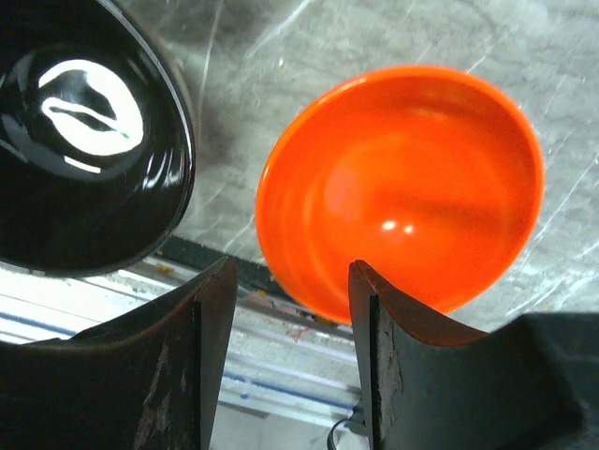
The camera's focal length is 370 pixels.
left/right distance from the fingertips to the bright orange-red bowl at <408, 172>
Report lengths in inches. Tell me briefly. Something like 1.9 inches right.
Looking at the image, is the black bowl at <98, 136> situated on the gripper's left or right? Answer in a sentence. Pretty sure it's left.
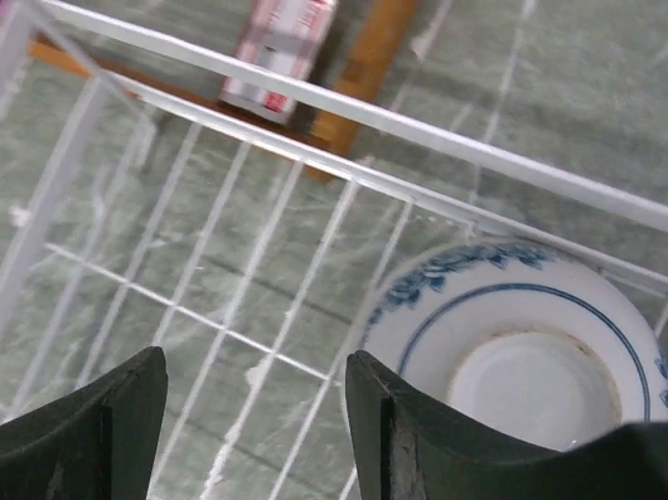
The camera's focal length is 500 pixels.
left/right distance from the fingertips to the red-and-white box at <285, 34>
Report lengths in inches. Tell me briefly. Something like 0.3 inches right.
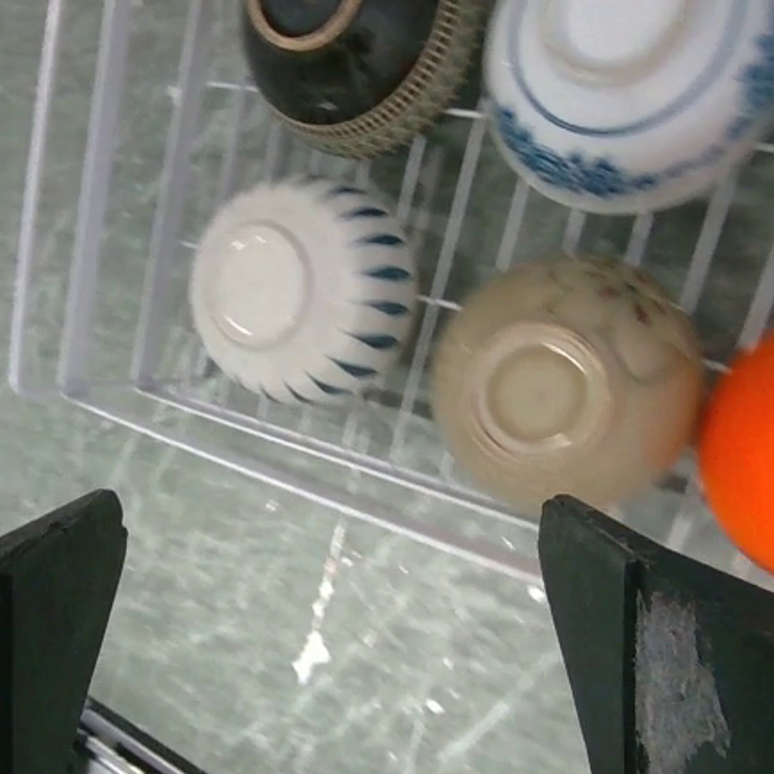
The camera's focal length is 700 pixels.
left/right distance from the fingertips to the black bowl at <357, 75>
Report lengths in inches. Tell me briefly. Something like 0.1 inches right.
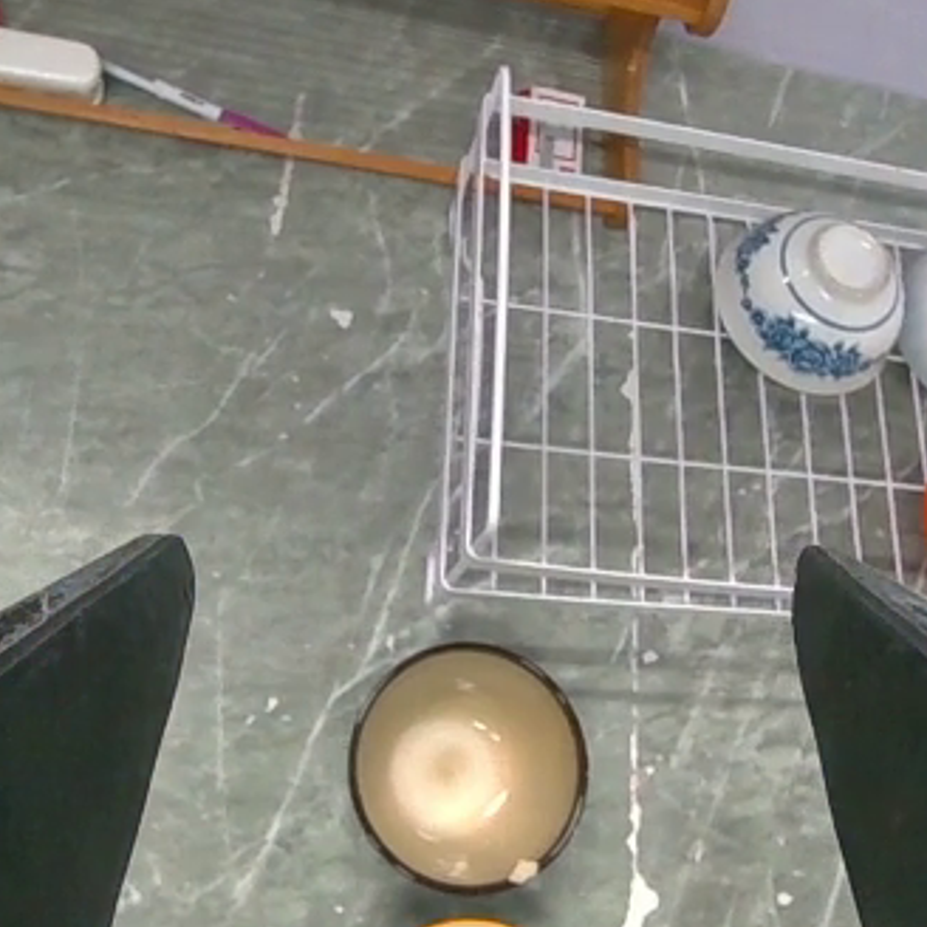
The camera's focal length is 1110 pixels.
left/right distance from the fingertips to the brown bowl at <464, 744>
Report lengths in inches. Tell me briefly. Something like 0.8 inches left.
